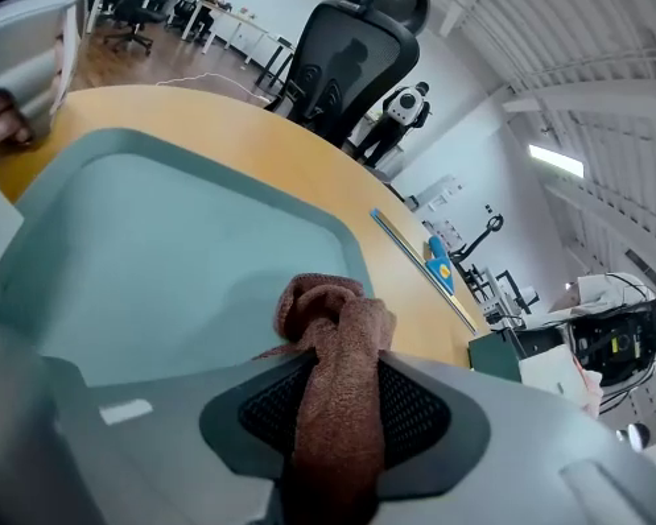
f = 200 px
the cloth near column 333, row 334 distance to camera (cm):
11.0
camera range to the surface at column 358, row 236 (cm):
24.6
far object the surface at column 231, row 178 vs the surface at column 408, row 148:
surface at column 408, row 148
nearest pick (the surface at column 181, row 180, the surface at column 364, row 402):
surface at column 364, row 402
camera range to the surface at column 445, row 98 (cm):
248.7
